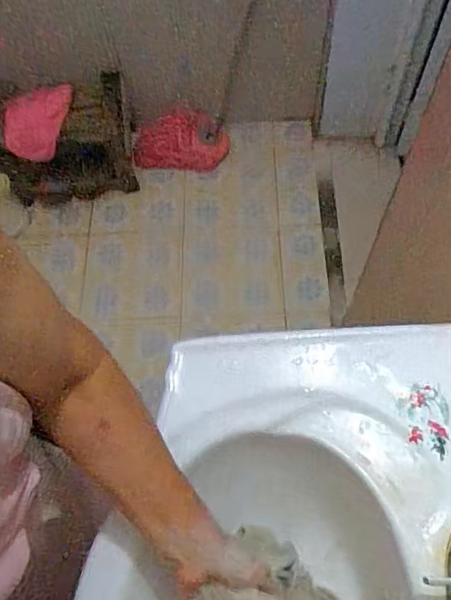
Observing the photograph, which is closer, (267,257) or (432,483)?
(432,483)

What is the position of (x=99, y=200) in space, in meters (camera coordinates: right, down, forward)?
(-0.393, -0.309, 1.596)

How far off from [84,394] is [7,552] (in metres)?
0.127

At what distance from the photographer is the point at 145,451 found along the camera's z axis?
1.472 feet

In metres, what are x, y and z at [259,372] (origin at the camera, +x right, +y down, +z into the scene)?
(0.038, 0.080, 0.563)

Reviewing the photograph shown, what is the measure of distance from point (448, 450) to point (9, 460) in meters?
0.402

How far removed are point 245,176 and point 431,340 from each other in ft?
3.606

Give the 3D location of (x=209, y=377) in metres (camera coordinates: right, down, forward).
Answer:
(-0.017, 0.086, 0.564)

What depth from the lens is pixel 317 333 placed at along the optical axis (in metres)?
0.569

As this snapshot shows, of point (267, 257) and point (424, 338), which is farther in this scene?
point (267, 257)

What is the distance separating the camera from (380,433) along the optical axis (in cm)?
52.0

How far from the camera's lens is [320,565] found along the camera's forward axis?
59.0cm

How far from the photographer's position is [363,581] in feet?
1.863

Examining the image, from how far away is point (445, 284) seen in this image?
1.479 m

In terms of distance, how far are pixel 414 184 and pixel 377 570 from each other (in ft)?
3.889

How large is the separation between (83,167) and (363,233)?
865 mm

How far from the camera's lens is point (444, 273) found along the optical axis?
1479 millimetres

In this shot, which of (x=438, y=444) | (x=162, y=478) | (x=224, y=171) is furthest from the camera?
(x=224, y=171)

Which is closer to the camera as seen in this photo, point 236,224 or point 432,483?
point 432,483

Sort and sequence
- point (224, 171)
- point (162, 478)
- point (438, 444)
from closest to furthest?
point (162, 478) < point (438, 444) < point (224, 171)

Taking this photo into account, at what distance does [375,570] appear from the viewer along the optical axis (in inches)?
22.35

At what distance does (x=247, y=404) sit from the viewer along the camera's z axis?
0.553 metres

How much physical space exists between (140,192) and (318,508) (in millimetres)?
1214
